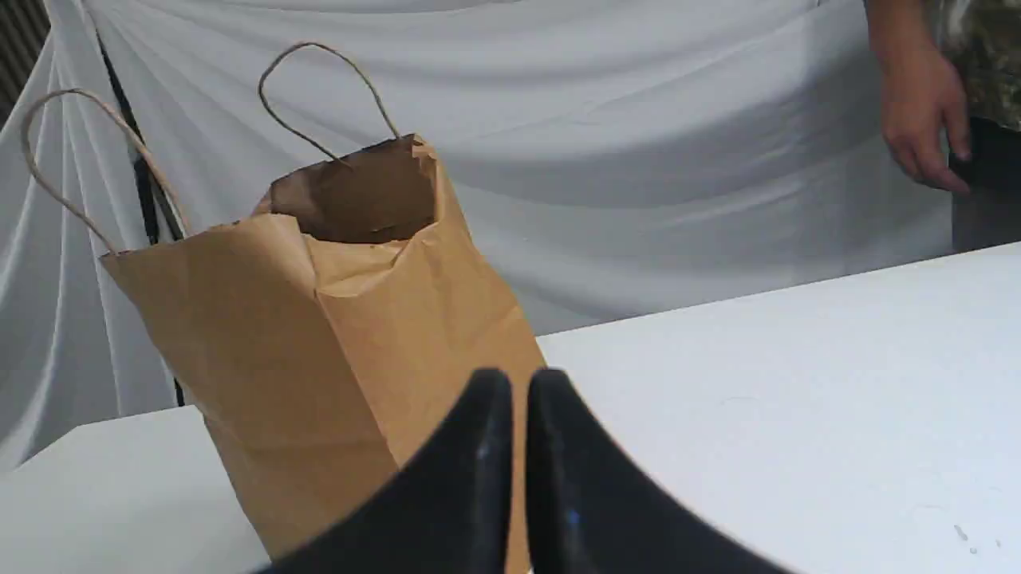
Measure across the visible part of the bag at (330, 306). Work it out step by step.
Physical size ≈ 20.7 cm
Edge pixels: (189, 394), (465, 222)
Size in the image = √((465 - 189)² + (394 - 222)²) = 325 px
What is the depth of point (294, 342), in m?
0.391
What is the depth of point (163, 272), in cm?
41.0
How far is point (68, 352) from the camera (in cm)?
215.2
